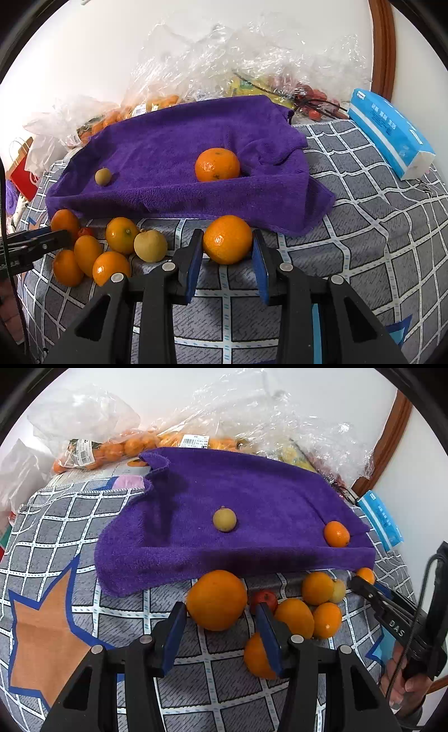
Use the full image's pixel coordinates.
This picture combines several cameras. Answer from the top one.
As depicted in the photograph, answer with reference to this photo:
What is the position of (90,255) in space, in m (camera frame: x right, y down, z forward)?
(-0.123, 0.058, 0.111)

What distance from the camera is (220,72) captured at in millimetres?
289

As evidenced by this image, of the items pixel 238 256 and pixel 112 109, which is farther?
pixel 112 109

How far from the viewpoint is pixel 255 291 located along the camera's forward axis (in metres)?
0.10

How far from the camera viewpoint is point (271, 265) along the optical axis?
7.3 centimetres

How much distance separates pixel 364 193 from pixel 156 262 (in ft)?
0.70

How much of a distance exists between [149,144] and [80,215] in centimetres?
15.7

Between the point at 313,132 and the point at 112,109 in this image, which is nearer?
the point at 313,132

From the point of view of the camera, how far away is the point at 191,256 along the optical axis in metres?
0.08

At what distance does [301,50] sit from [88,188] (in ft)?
1.44

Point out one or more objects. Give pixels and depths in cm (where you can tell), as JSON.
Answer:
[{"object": "checked cloth", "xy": [378, 224]}, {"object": "pale yellow fruit", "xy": [150, 246], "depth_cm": 11.7}, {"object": "mandarin", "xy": [227, 239], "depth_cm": 10.2}]

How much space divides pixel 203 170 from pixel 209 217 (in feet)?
0.14

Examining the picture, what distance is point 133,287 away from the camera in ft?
0.19

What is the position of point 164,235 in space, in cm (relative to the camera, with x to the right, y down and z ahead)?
(-5.5, 4.0, 14.1)

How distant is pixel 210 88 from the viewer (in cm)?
29.1

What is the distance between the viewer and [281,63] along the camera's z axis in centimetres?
23.4

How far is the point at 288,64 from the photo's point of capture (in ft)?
0.76

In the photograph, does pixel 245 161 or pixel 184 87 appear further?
pixel 184 87
